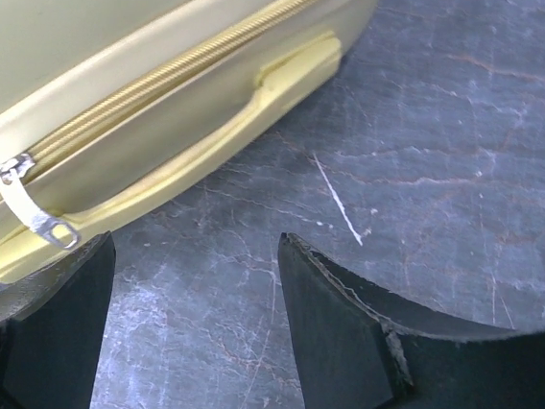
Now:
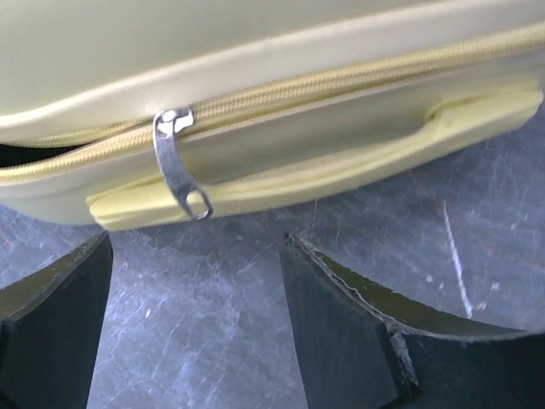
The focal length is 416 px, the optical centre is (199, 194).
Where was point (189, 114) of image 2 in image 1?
[28, 157]
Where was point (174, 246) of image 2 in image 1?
hidden
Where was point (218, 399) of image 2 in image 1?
[169, 399]
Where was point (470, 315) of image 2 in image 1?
[361, 243]
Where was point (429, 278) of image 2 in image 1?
[319, 223]
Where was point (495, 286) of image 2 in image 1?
[374, 210]
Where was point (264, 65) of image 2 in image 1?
[75, 94]
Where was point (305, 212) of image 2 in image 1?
[198, 201]
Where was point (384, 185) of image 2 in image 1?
[259, 154]
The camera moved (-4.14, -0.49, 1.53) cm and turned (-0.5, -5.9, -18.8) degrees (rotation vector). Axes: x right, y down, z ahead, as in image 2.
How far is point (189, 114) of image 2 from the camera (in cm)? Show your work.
Match in image 1: (28, 157)
Lens distortion: small
With the camera's turn undone = (28, 157) rotated by (0.5, 5.9, 18.8) degrees = (96, 110)
Shift in x = 96 − 189 = -93 px
Pixels from centre = 96 − 199 = -103 px
Depth = (focal length × move right − pixels from centre × move ahead) ÷ shift = (416 × (-4.14) − (-103) × 1.53) ÷ (-93) = (-1722.24 − (-157.59)) ÷ (-93) = -1564.65 ÷ (-93) = 16.8 cm
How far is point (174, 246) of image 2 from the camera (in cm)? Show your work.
Match in image 1: hidden, so can't triangulate
Depth by eye ≈ 27.4 cm
